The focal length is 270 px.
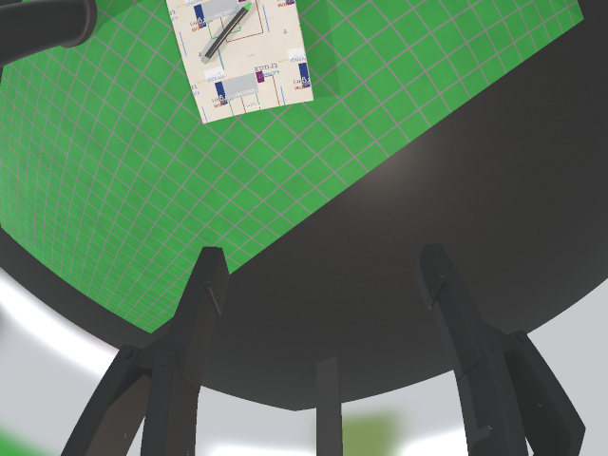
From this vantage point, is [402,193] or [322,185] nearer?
[322,185]

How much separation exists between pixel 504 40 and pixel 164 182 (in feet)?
1.91

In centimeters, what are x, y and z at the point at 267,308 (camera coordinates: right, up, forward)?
(-29.0, -63.7, 205.1)

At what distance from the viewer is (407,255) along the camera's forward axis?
163.2 centimetres

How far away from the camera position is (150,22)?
0.24 m

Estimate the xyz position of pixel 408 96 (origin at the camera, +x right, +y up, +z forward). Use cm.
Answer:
(14.1, 17.9, 31.6)

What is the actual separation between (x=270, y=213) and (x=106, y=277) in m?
0.55

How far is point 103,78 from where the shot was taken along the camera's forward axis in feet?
0.93

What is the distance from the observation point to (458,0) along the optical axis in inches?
8.48

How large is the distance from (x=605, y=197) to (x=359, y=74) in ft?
8.72

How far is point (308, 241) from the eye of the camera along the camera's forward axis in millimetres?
1566

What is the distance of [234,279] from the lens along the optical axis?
5.975ft

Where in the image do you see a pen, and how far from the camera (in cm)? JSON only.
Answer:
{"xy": [226, 32], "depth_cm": 24.1}

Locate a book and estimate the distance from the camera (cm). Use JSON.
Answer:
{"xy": [243, 57], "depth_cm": 26.9}

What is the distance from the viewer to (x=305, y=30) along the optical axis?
0.27m

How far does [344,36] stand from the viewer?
0.27 metres

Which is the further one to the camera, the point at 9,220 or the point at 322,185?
the point at 9,220

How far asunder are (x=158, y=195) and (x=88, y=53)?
0.28 meters

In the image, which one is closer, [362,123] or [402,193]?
[362,123]
